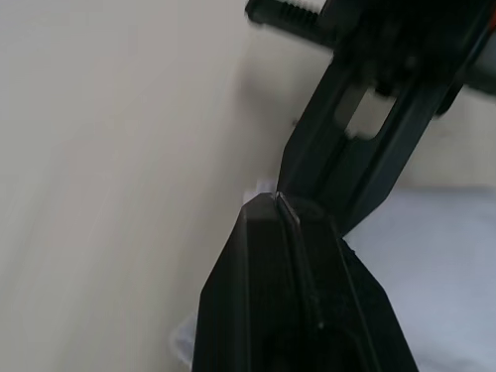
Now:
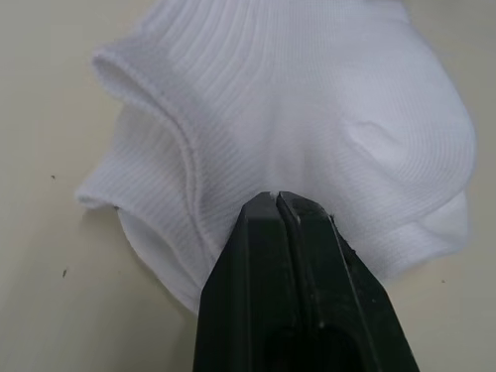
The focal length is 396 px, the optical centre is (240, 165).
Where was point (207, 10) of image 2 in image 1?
hidden
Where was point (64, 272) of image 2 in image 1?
out of view
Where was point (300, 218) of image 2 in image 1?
on the gripper
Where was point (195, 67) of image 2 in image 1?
hidden
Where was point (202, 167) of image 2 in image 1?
out of view
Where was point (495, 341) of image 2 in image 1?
out of view
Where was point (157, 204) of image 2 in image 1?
out of view
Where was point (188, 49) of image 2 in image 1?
hidden
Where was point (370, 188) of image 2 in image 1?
out of view
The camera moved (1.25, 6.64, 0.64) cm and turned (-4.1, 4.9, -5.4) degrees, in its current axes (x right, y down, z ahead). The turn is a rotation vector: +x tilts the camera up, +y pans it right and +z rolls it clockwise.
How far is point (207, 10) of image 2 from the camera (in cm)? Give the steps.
Match in image 1: hidden, so can't triangulate
Depth by eye ≈ 11.1 cm
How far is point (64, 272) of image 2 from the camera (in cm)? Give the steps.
Match in image 1: out of view, so can't triangulate
Depth by eye ≈ 9.7 cm
